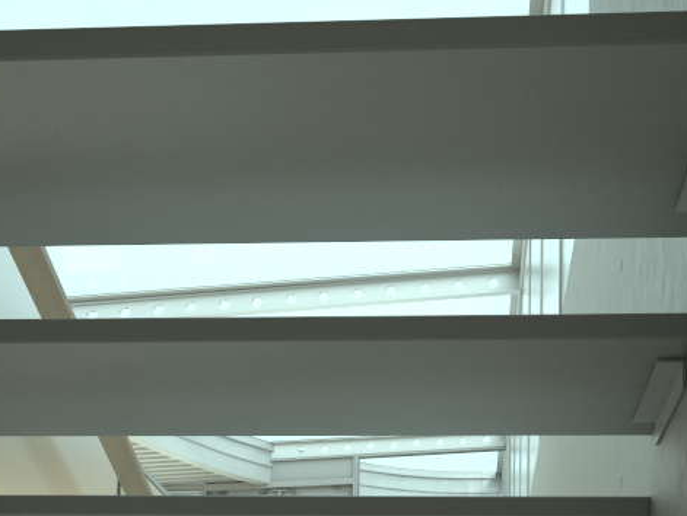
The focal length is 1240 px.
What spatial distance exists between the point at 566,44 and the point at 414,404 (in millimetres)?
827

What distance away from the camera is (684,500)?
1.92 metres

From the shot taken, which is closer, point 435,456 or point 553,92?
point 553,92

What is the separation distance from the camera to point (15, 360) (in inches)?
82.9

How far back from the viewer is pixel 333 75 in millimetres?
1647

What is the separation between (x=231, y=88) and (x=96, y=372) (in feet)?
2.17

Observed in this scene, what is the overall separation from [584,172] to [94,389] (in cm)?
93

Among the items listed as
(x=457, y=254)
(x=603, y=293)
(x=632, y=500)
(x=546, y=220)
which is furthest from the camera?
(x=457, y=254)

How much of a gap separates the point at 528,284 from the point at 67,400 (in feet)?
25.7

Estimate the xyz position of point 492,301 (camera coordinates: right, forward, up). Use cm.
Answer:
(140, 1214, -40)

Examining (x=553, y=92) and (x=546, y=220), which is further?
(x=546, y=220)

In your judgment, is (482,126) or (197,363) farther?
(197,363)

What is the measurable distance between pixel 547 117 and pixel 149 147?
1.74 feet

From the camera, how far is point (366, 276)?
11.5 metres

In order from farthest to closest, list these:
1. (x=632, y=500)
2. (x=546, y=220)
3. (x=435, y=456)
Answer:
(x=435, y=456)
(x=632, y=500)
(x=546, y=220)

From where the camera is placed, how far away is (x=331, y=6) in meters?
8.00

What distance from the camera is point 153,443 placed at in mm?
14204

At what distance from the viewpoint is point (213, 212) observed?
197 centimetres

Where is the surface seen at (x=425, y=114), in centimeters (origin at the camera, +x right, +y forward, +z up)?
(10, 172, 17)

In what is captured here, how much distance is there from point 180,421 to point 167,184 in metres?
0.62

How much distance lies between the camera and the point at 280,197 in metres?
1.92

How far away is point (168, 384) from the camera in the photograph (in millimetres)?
2184

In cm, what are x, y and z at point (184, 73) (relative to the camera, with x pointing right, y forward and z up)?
(-19, 166, 21)
